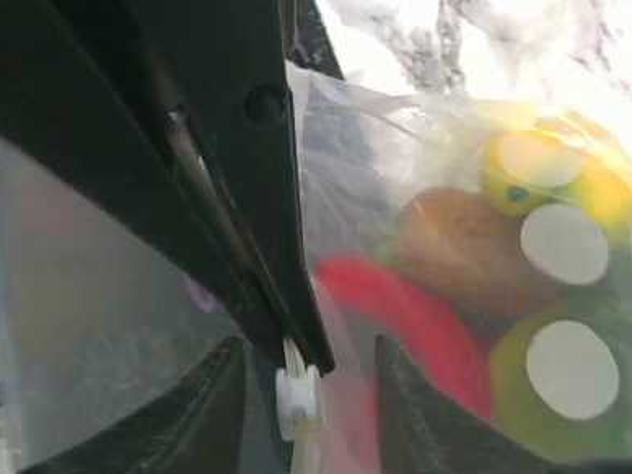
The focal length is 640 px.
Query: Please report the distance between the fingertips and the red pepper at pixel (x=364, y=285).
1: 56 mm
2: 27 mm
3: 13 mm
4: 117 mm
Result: 1
